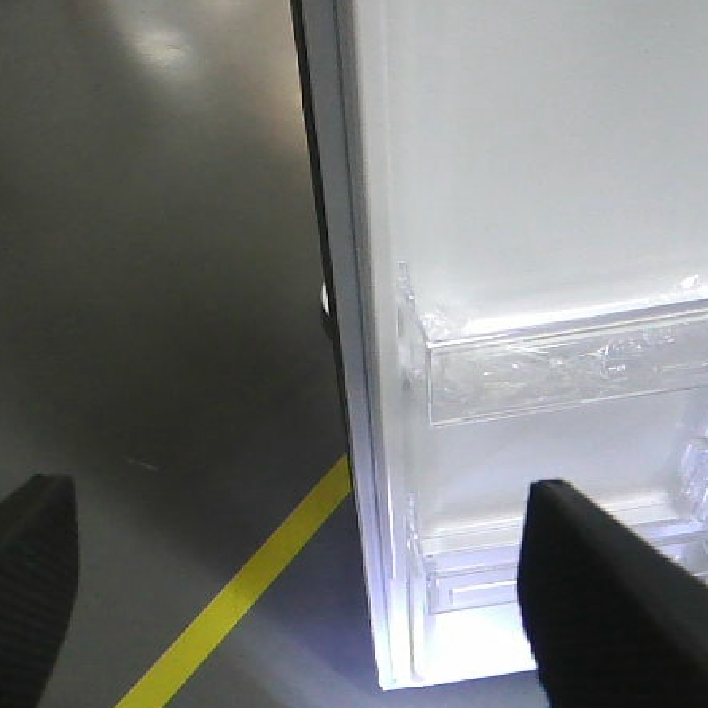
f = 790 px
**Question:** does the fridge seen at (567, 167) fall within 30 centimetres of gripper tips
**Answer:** no

